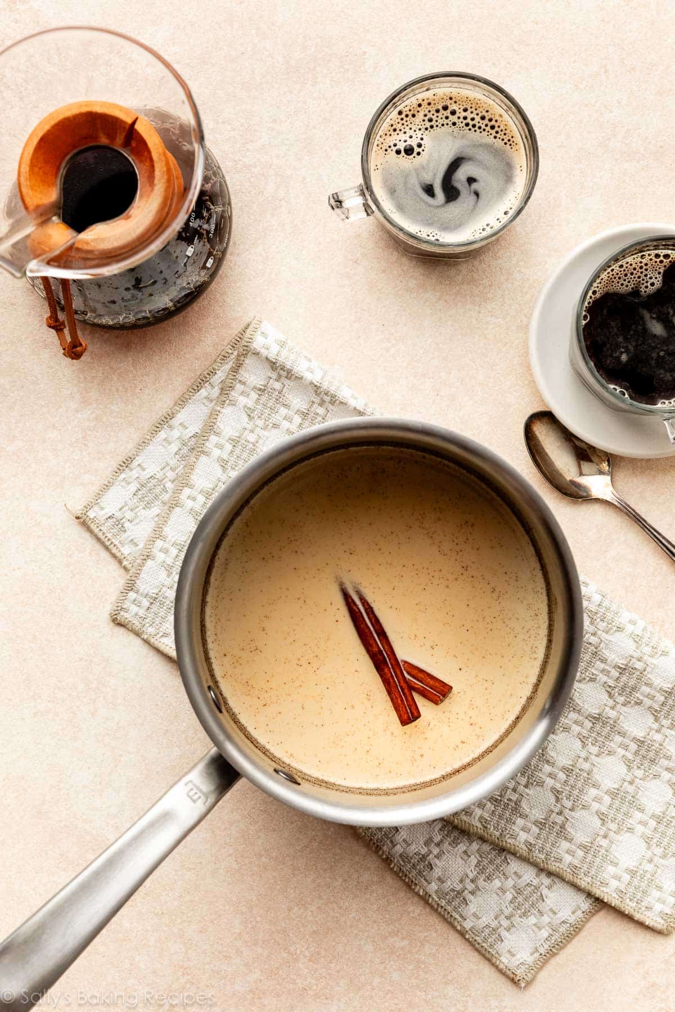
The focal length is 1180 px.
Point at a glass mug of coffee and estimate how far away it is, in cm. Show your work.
Location: (443, 165)
Edges: (344, 220), (520, 108)
Span in pixels = sqrt((520 - 344)^2 + (220 - 108)^2) = 209 px
Actual span ≈ 10.9 cm
Depth = focal length * actual span / span in pixels = 1180 * 10.9 / 209 = 61.5 cm
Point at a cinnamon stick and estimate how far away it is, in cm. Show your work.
Location: (381, 662)
Edges: (340, 584), (412, 722)
Span in pixels = sqrt((412 - 340)^2 + (722 - 584)^2) = 156 px
Actual span ≈ 7.6 cm
Depth = focal length * actual span / span in pixels = 1180 * 7.6 / 156 = 57.5 cm
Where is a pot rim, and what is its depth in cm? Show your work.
Location: (196, 596)
Edges: (280, 441), (459, 809)
Span in pixels = sqrt((459 - 280)^2 + (809 - 441)^2) = 409 px
Actual span ≈ 18.5 cm
Depth = focal length * actual span / span in pixels = 1180 * 18.5 / 409 = 53.4 cm
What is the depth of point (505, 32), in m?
0.630
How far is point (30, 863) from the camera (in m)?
0.633
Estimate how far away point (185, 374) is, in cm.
62.9
